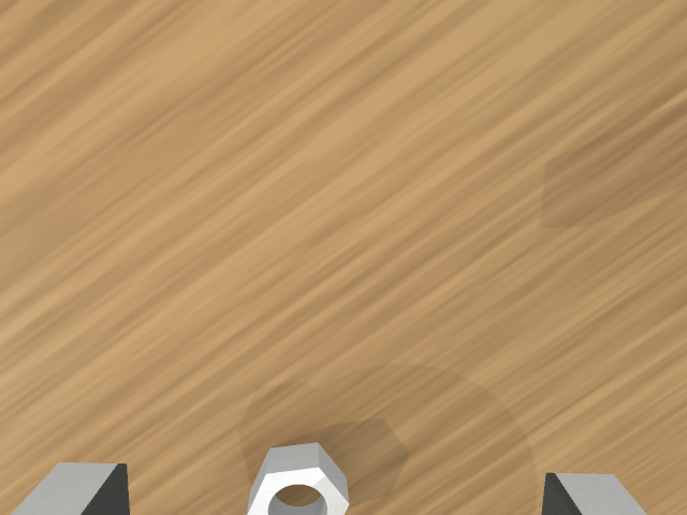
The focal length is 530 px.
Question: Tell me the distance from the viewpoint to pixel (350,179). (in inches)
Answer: 5.8 inches

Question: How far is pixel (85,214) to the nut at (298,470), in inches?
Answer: 3.6 inches

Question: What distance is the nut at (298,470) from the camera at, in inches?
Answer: 5.8 inches

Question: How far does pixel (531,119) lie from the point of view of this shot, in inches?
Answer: 5.8 inches

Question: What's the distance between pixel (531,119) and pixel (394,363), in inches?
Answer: 3.2 inches

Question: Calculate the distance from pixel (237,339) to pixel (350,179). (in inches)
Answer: 2.2 inches

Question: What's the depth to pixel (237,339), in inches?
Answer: 6.1 inches

